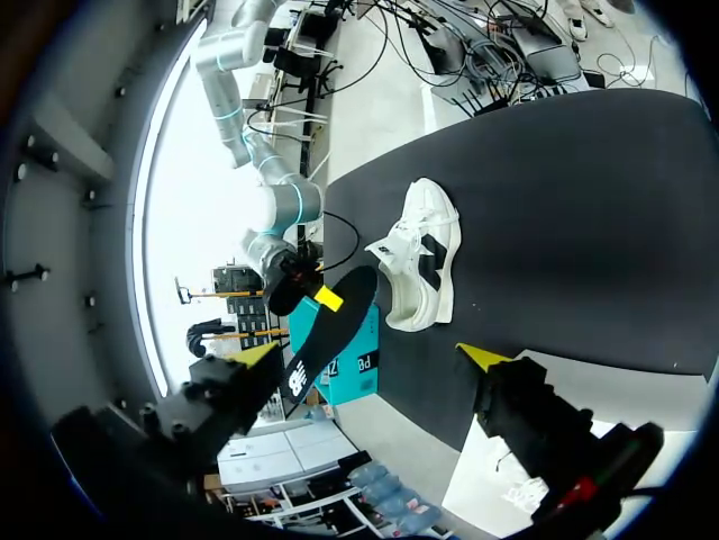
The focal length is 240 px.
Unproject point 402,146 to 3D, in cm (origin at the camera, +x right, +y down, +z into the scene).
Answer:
(9.3, -28.9, 52.7)

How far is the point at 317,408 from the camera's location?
2.850m

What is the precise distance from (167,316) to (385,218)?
3459mm

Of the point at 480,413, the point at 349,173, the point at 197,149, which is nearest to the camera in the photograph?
the point at 480,413

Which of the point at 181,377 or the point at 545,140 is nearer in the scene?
the point at 545,140

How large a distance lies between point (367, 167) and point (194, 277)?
3.054m

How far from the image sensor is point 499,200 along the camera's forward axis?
0.336m

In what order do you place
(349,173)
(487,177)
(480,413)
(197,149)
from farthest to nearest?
1. (197,149)
2. (349,173)
3. (487,177)
4. (480,413)

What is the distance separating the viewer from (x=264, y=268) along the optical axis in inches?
17.78

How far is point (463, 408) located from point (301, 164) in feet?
11.999

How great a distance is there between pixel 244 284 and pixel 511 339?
289.4cm

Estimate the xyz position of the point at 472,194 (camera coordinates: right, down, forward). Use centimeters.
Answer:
(19.2, -12.6, 38.0)

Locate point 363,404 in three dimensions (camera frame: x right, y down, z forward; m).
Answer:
(-0.017, 1.539, 2.284)

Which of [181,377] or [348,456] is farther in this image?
[181,377]

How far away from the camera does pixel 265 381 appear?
8.2 cm

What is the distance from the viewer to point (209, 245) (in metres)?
2.685

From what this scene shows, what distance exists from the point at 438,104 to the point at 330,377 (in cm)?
157.7

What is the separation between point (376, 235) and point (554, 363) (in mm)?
518

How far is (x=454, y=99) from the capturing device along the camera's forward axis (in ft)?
2.913

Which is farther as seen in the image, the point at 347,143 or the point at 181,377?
the point at 181,377

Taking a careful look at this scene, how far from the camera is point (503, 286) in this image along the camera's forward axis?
338 mm

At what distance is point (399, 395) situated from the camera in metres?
0.574

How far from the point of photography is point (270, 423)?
264.4cm
